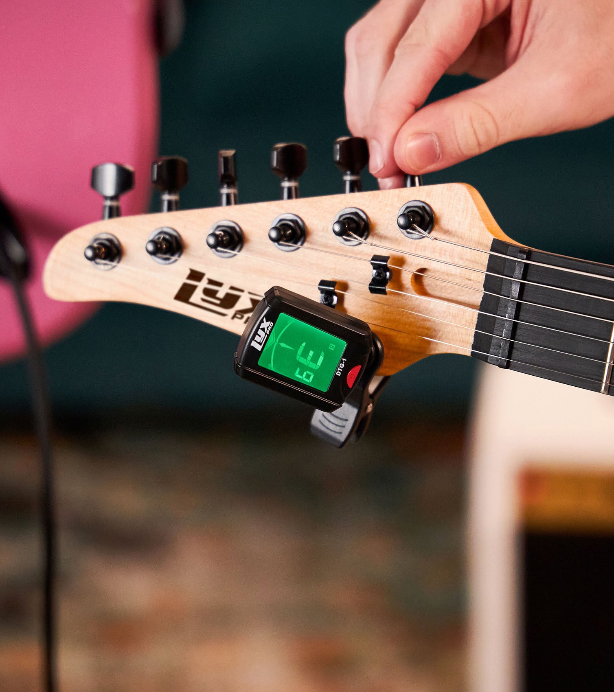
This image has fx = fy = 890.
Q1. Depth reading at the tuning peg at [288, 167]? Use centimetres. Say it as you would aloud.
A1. Thirty-six centimetres

